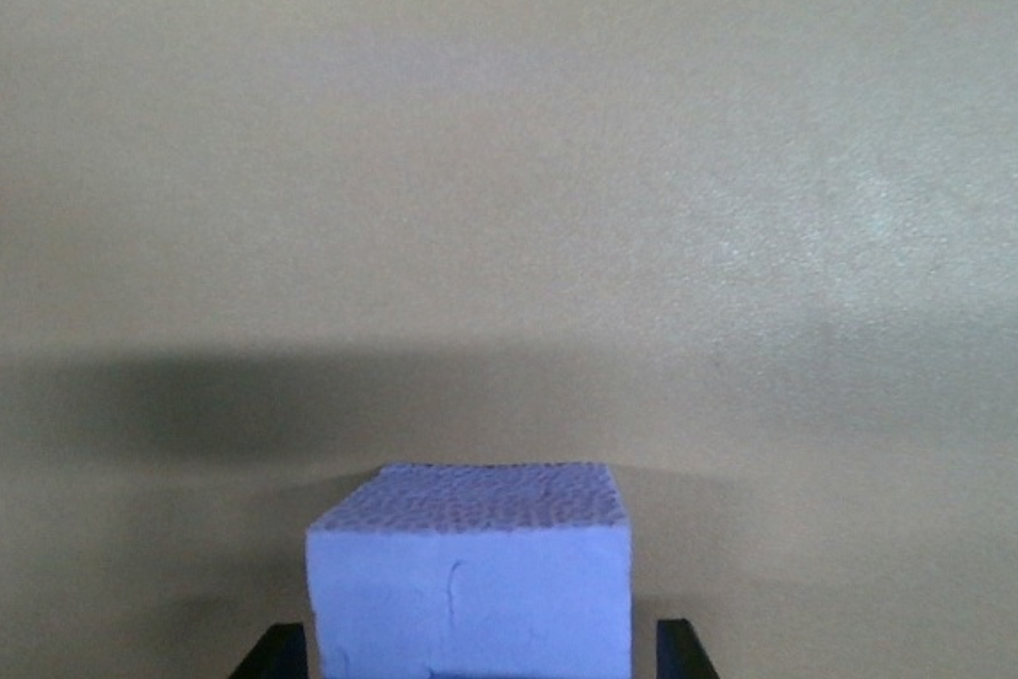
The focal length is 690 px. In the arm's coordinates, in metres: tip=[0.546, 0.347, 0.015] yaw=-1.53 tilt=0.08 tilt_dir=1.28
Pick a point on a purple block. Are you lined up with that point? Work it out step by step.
Purple block: pixel (470, 626)
Going straight down, the gripper lands at: (481, 637)
Error right in the image ≈ 0.004 m
Error up in the image ≈ 0.021 m
Image right, in the arm's axes = (cos(yaw), sin(yaw)) = (cos(-1.53), sin(-1.53)) = (0.041, -0.999)
Image up, in the arm's axes = (-sin(yaw), cos(yaw)) = (0.999, 0.041)
Move = error right * image right + error up * image up = 0.004 * (0.041, -0.999) + 0.021 * (0.999, 0.041) = (0.021, -0.003) m
Goal = tip + move = (0.546, 0.347) + (0.021, -0.003) = (0.567, 0.344) m
Length of the move = sqrt(0.021^2 + (-0.003)^2) = 0.021 m
Lined up (within 0.02 m)? 0.021 >= 0.02, so no
